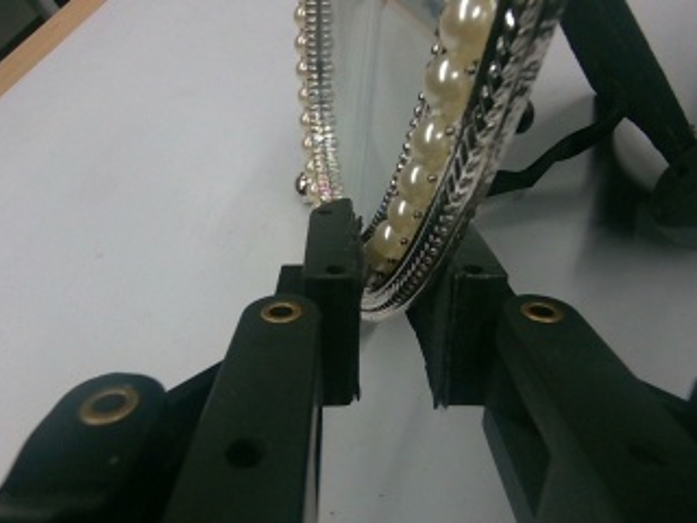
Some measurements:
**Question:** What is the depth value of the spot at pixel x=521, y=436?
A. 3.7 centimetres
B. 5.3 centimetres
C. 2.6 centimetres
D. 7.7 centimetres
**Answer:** D.

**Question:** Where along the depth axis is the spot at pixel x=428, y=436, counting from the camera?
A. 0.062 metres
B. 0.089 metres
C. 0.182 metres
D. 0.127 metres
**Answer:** D.

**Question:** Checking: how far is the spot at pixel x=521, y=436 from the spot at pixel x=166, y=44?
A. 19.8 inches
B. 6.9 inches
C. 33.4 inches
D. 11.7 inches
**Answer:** D.

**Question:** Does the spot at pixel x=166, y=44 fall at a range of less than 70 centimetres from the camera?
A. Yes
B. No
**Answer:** A.

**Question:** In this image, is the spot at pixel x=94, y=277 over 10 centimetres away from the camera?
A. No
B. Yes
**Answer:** B.

